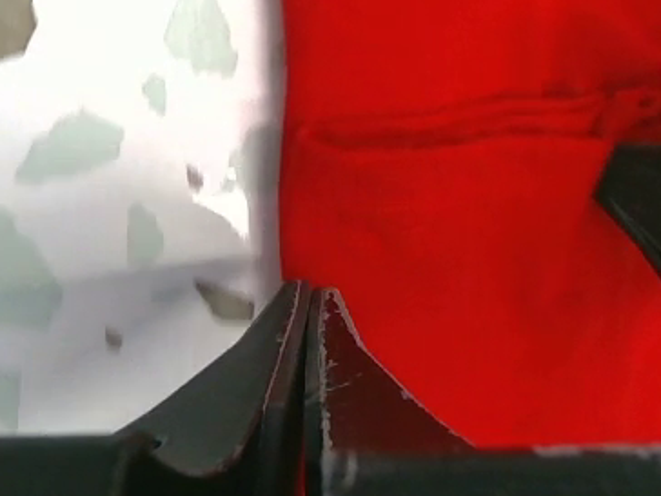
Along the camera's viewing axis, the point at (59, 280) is 0.143 m out.
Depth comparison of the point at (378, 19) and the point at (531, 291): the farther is the point at (531, 291).
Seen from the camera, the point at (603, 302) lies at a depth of 0.224 m.
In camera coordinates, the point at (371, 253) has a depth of 0.170 m.
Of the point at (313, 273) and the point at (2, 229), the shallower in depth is the point at (2, 229).
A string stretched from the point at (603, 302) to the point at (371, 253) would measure 0.096 m.
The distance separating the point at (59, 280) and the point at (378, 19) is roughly 0.088 m.
